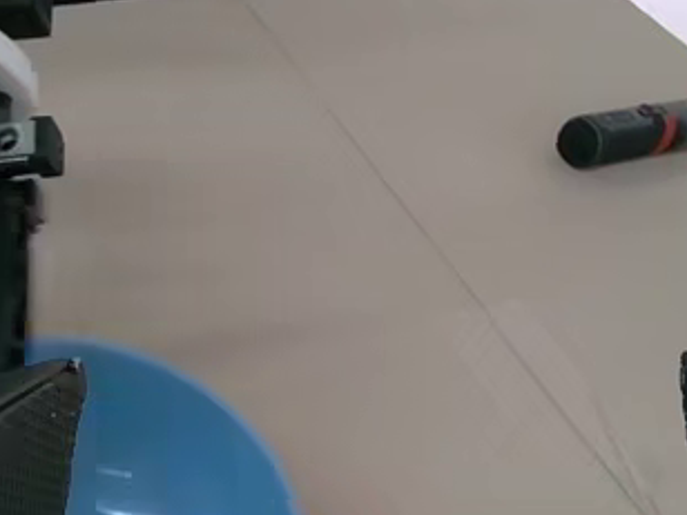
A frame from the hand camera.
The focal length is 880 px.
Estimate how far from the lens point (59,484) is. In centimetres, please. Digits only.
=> 9.0
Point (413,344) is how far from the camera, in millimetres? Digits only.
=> 435
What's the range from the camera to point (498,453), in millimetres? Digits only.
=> 399
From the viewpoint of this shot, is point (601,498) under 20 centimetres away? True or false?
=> False
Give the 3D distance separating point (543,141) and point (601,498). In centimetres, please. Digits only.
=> 28.3
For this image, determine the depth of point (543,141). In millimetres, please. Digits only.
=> 605
